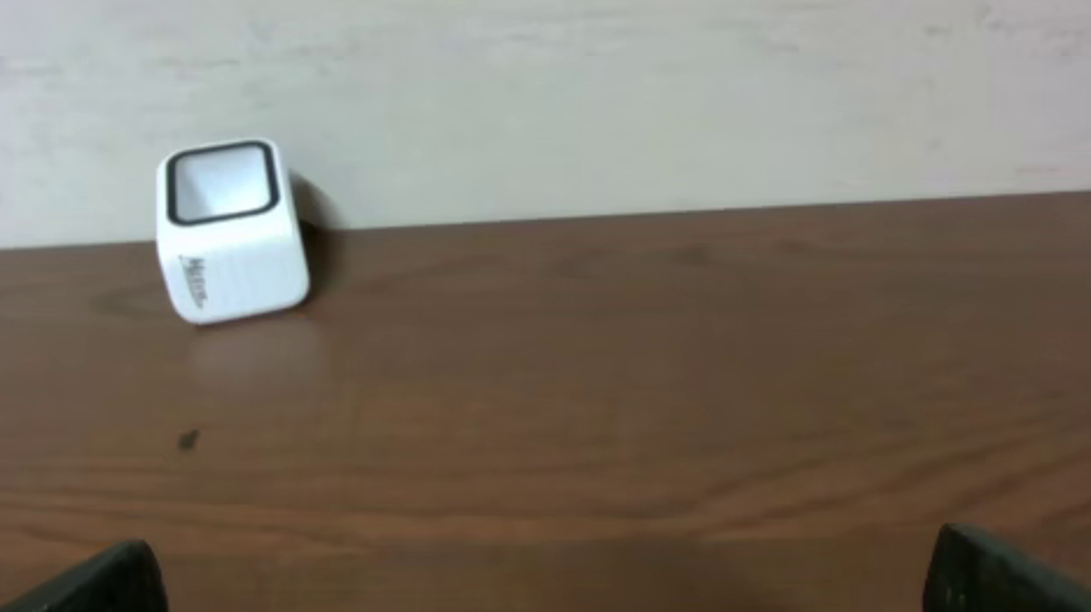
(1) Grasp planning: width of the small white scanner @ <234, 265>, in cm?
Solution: 8
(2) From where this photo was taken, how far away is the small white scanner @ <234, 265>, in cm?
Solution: 48
